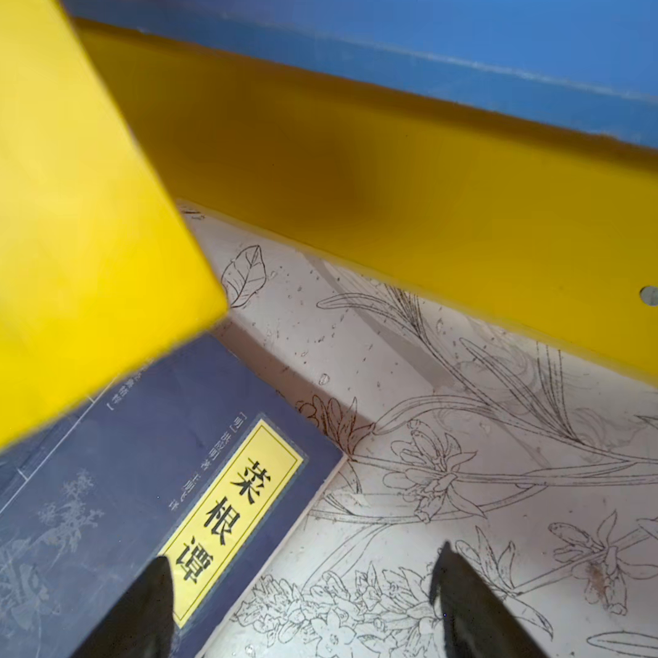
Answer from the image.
- Determine the axial distance between the fingertips and the dark blue-black portrait-cover paperback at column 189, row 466. (in cm)
= 10.0
- Is the robot's tool lined up with the dark blue-black portrait-cover paperback, allowing 4.4 cm of error? (yes/no)
= No
